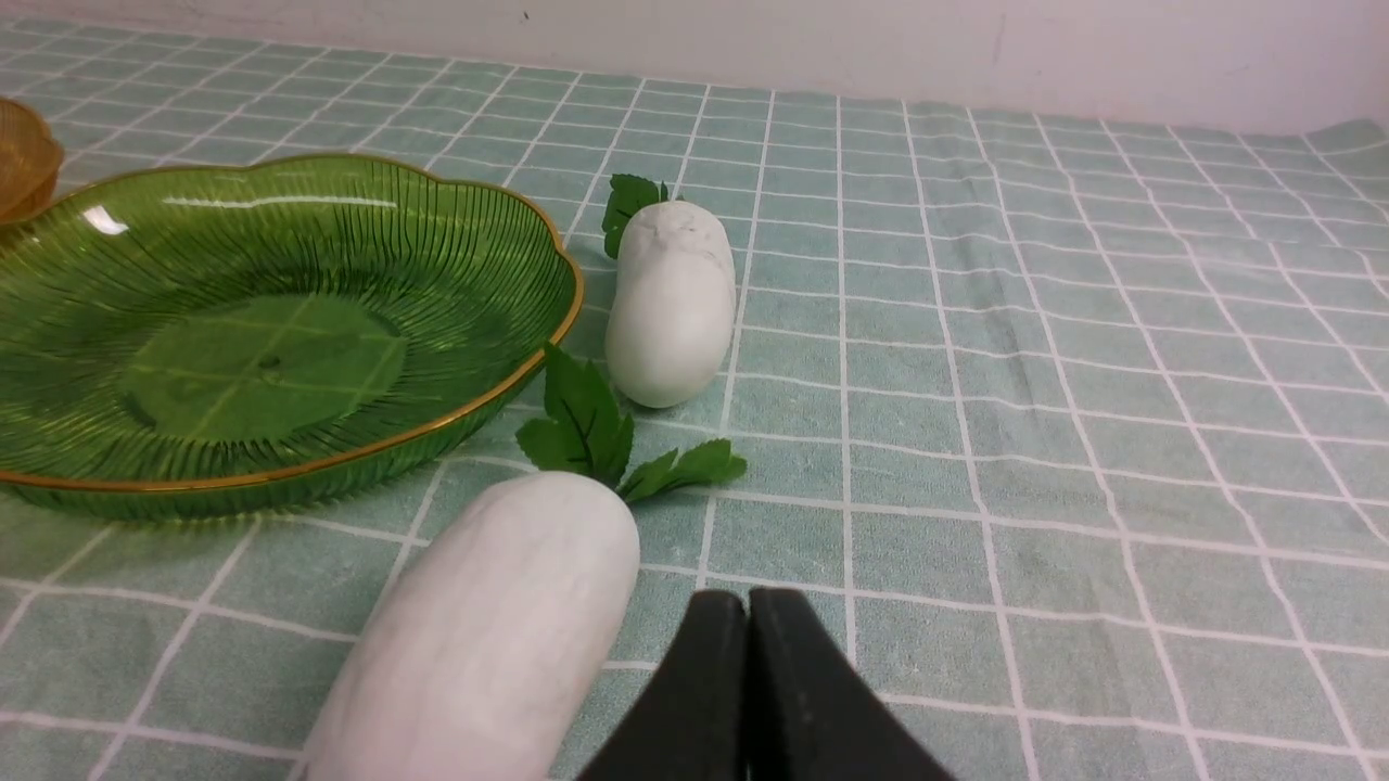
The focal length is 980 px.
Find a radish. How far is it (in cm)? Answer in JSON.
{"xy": [474, 660], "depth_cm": 22.9}
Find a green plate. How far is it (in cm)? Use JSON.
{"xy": [282, 318], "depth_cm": 42.8}
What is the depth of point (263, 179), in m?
0.469
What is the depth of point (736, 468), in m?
0.357
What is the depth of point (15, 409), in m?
0.359
